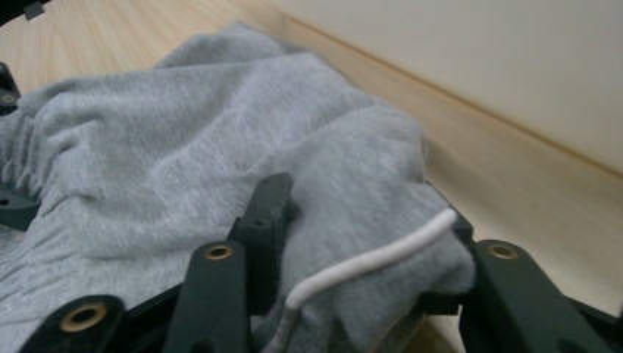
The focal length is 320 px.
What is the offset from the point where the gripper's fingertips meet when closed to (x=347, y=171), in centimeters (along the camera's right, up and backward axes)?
(0.0, 0.8, 3.2)

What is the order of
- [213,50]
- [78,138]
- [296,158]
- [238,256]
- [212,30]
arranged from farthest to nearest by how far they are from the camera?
[212,30]
[213,50]
[78,138]
[296,158]
[238,256]

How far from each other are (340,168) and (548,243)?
3.00 inches

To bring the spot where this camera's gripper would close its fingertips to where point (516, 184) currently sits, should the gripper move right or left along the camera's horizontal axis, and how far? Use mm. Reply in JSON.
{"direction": "right", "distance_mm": 66}

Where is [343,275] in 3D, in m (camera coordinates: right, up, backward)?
(0.006, -0.020, -0.065)

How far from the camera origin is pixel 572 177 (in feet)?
0.37

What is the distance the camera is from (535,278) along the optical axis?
0.06 meters

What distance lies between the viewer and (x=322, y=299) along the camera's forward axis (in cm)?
6.5

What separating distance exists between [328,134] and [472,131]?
7.4 cm

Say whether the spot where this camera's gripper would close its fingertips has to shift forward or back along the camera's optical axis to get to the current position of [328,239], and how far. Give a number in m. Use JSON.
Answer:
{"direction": "back", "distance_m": 0.041}

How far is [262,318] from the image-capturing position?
0.07 metres

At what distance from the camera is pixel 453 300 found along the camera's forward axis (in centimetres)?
6.8

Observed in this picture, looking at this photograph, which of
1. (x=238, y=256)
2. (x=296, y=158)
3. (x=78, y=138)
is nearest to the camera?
(x=238, y=256)

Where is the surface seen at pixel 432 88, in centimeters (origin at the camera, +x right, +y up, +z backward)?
(5.8, 4.1, -15.1)

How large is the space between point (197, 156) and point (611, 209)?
0.15 metres

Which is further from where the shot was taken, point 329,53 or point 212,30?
point 212,30

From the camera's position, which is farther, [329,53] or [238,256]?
[329,53]

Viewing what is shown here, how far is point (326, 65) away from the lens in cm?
17.1

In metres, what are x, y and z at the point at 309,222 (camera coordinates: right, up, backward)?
(0.000, -0.011, -0.078)

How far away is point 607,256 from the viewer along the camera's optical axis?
96 mm

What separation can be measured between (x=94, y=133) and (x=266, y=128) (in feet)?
0.29

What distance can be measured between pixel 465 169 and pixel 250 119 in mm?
94

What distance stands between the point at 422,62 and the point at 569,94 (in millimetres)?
59

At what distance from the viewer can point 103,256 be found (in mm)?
109

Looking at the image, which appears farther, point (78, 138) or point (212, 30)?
point (212, 30)

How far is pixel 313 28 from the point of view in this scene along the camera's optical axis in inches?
7.99

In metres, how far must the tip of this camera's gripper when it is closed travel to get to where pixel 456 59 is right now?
0.07
